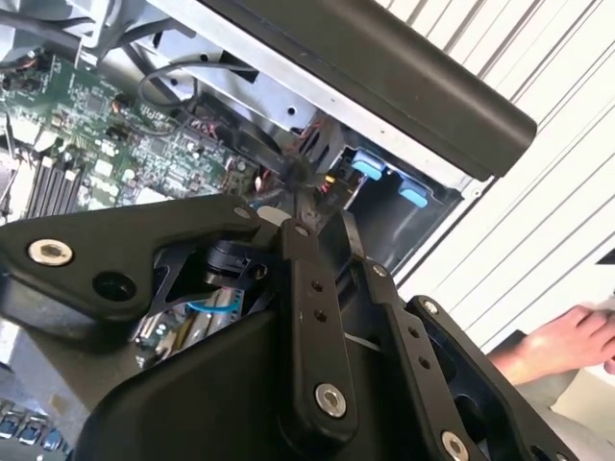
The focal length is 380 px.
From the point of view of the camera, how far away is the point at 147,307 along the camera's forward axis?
6.9 centimetres

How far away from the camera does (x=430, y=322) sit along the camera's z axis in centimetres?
11.2

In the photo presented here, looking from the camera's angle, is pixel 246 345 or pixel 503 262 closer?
pixel 246 345

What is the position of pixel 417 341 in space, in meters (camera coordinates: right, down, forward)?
(0.027, 0.027, 0.092)

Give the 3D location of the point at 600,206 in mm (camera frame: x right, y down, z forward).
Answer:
(300, -22, 384)

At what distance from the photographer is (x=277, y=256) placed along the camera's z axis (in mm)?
113

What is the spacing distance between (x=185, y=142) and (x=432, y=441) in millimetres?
319

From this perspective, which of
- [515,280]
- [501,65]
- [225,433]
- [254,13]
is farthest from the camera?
[515,280]

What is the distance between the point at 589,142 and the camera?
34.8 centimetres

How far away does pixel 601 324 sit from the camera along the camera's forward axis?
569mm

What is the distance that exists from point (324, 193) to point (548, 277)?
357 millimetres

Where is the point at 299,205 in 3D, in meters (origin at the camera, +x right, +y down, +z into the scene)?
(-0.003, -0.009, 0.146)

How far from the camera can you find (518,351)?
2.041 ft

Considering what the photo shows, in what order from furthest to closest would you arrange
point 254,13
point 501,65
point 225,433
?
point 501,65 > point 254,13 > point 225,433

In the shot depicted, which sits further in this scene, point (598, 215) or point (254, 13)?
point (598, 215)

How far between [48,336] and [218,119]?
27.4 centimetres

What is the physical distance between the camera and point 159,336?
0.442 metres

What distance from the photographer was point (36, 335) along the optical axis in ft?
0.212

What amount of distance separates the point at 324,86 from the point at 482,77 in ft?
0.717

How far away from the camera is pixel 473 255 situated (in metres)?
0.415

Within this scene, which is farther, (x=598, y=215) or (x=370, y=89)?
(x=598, y=215)

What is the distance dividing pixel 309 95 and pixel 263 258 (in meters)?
0.092
